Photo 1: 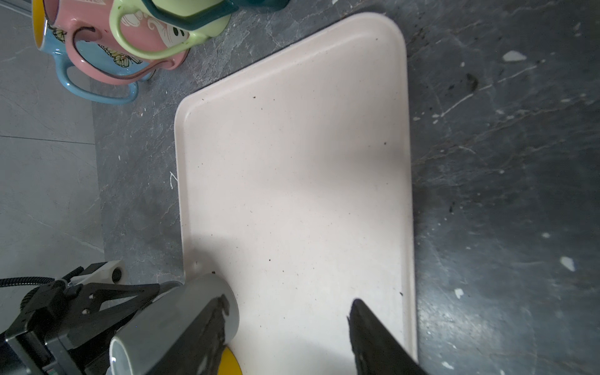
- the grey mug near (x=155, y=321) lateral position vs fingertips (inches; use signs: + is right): -5
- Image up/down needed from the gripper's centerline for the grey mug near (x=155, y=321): down
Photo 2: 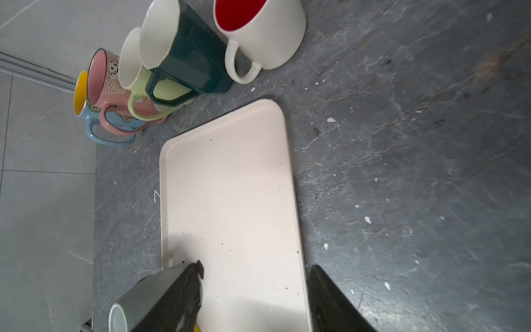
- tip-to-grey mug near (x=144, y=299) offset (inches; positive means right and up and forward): (-6, -7, +3)
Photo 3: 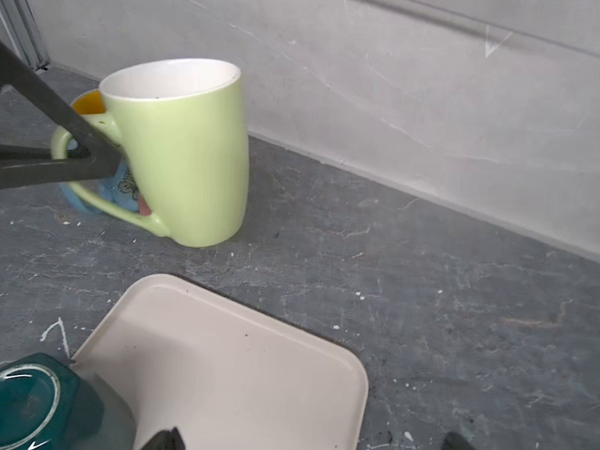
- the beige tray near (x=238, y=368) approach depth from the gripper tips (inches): 8
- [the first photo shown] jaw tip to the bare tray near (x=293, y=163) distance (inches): 5
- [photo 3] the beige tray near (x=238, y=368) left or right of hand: left
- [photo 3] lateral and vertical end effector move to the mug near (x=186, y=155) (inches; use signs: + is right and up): (-3, +2)
